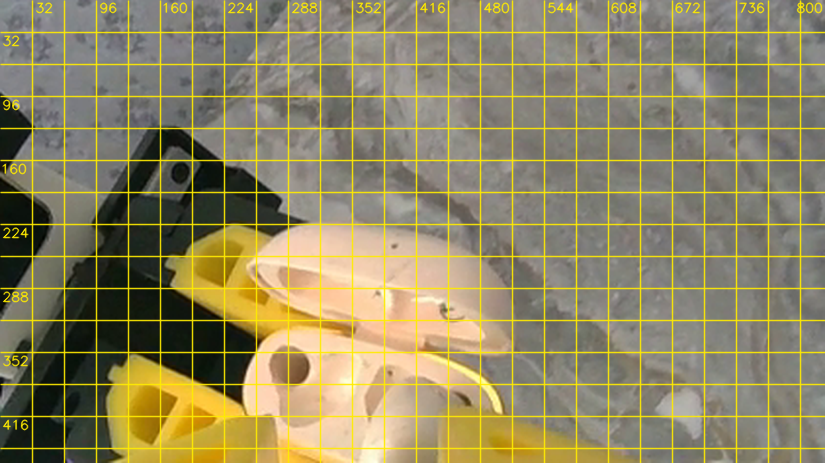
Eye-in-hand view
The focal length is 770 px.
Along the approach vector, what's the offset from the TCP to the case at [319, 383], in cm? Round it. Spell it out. Five centimetres.
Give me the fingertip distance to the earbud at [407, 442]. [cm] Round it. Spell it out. Four centimetres.
